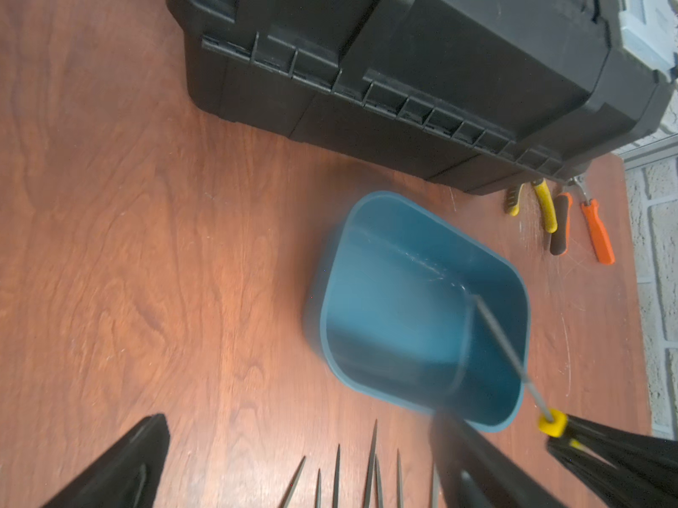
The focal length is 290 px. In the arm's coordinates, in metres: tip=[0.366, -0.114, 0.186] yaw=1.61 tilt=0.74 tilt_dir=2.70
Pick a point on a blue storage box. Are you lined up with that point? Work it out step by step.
Blue storage box: at (396, 329)
Going straight down, the gripper lands at: (228, 352)
Offset right in the picture: about 0.184 m
Offset up in the picture: about 0.014 m
Picture right, in the arm's axes = (cos(yaw), sin(yaw)) = (cos(1.61), sin(1.61)) = (-0.039, 0.999)
Picture up, in the arm's axes = (-sin(yaw), cos(yaw)) = (-0.999, -0.039)
Move = offset right * picture right + offset up * picture up = 0.184 * (-0.039, 0.999) + 0.014 * (-0.999, -0.039) = (-0.021, 0.183) m
Target = tip + move = (0.366, -0.114) + (-0.021, 0.183) = (0.345, 0.069) m
Distance to move = sqrt((-0.021)^2 + 0.183^2) = 0.184 m
Lined up (within 0.02 m)? 0.184 >= 0.02, so no
